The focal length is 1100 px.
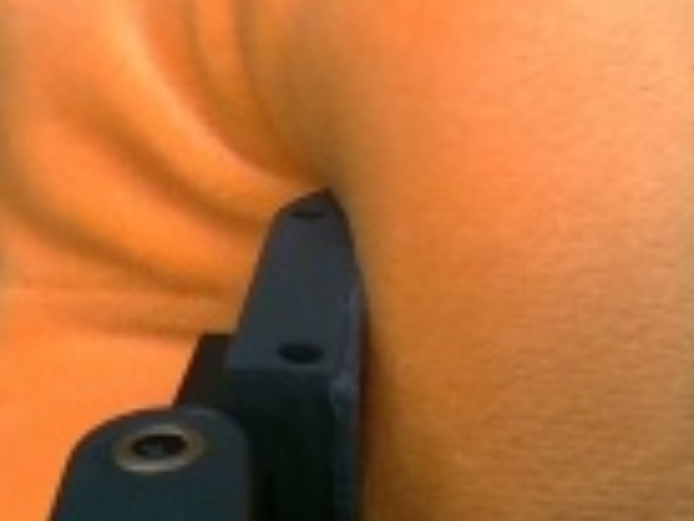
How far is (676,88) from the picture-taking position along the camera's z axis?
0.283 feet

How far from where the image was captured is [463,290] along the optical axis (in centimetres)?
8.4

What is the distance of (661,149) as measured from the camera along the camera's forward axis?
0.277 feet

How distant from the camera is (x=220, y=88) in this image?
114 mm

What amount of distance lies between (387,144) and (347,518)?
0.03 metres

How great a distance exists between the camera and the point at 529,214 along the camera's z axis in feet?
0.27

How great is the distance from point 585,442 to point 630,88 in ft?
0.09

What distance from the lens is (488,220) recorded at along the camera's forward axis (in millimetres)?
84

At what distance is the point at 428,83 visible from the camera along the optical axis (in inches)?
3.50

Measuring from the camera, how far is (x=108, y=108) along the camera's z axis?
0.12 m

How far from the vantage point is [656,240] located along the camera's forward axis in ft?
0.27

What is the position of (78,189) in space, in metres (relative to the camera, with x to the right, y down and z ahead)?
(-0.030, -0.008, 0.126)

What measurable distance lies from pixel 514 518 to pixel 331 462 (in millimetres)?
14

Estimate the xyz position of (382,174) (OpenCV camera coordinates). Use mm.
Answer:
(3, -7, 90)

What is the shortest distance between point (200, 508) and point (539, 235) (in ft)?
0.11

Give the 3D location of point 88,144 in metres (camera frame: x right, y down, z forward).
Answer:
(-0.029, -0.013, 0.126)
